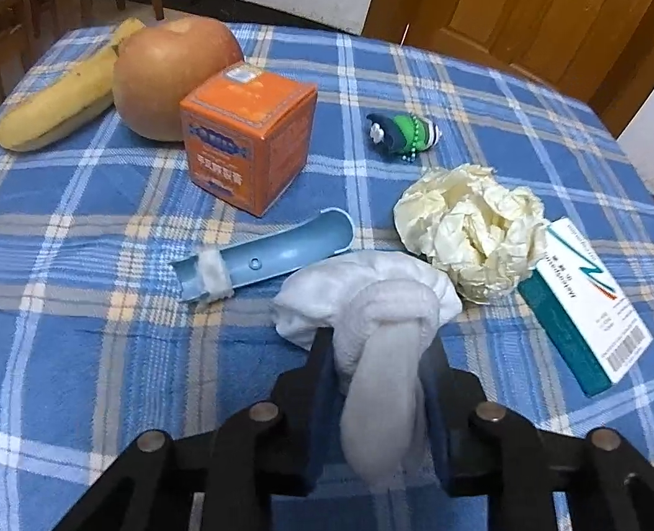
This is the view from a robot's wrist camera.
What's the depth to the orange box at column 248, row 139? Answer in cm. Roughly 13.7 cm.
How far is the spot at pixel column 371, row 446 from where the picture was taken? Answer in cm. About 9.1 cm from the camera.
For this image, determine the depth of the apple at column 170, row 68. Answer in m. Approximately 0.147 m.
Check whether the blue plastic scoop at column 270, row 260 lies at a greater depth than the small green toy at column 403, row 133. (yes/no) No.
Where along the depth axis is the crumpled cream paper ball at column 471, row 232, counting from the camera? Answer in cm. Roughly 13.6 cm from the viewpoint.
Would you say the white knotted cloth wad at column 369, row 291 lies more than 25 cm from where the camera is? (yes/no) No.
